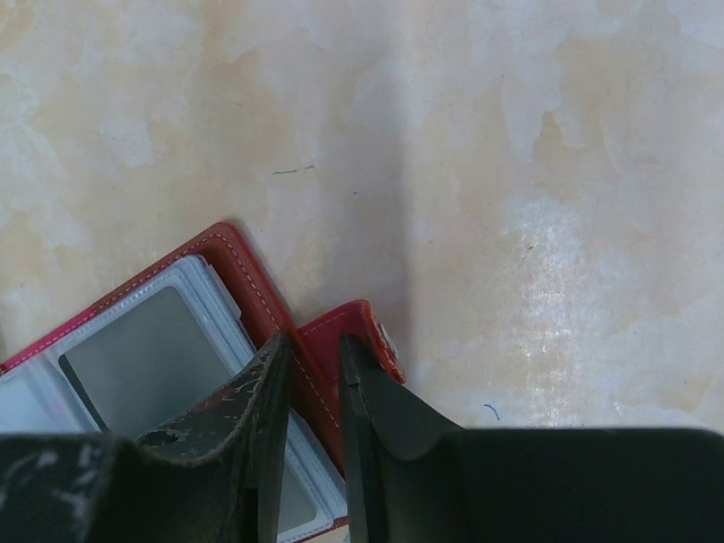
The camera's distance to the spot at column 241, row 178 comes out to 0.150 m.
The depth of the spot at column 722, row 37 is 0.130 m.
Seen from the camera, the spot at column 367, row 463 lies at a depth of 0.083 m.
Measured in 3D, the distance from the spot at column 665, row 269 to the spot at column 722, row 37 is 0.060 m.
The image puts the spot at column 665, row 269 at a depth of 0.140 m.
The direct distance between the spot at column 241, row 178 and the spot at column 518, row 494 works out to 0.134 m.
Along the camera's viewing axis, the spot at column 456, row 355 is 0.151 m out.
